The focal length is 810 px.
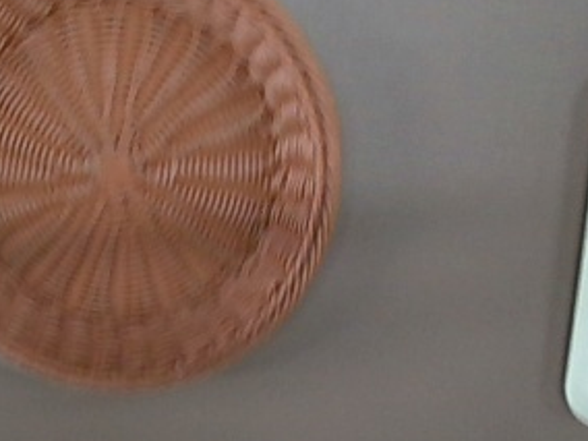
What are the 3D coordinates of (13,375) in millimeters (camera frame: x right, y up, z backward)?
(-216, -118, -588)

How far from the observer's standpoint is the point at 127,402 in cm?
60.0

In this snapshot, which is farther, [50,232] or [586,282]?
[586,282]

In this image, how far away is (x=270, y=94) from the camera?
21.64 inches

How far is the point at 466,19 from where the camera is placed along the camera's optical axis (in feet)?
1.872

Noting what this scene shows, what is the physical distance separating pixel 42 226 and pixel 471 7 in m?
0.323

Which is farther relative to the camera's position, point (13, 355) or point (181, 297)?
point (181, 297)

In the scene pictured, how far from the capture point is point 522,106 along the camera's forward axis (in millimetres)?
585

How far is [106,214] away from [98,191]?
0.017m

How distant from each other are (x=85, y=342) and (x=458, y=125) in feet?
0.983

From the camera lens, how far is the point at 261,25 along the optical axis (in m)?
0.510

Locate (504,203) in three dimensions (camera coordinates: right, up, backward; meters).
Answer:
(0.145, 0.009, -0.596)

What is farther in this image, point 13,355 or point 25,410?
point 25,410

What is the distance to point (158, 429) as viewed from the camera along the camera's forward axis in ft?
1.988

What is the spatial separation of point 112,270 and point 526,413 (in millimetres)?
333

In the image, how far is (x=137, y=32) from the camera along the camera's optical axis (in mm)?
541

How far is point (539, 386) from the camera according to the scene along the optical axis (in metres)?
0.625

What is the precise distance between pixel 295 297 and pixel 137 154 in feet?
0.480

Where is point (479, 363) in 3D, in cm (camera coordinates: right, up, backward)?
(13.7, -10.8, -61.7)

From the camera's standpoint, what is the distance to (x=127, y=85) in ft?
1.797

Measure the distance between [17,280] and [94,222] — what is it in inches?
2.82
